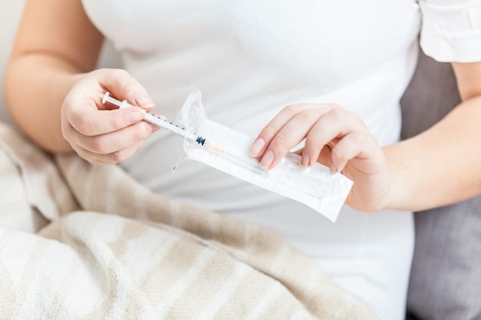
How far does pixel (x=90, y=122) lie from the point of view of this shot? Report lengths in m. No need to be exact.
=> roughly 0.69 m
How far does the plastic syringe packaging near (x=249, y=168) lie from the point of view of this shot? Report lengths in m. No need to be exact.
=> roughly 0.70 m
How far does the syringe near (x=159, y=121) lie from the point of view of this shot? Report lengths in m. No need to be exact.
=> roughly 0.69 m
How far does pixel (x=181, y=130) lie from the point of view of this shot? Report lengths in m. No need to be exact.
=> roughly 0.70 m
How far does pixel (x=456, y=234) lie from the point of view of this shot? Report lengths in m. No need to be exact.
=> roughly 0.88 m
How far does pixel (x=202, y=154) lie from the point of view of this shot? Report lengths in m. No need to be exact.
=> roughly 0.71 m
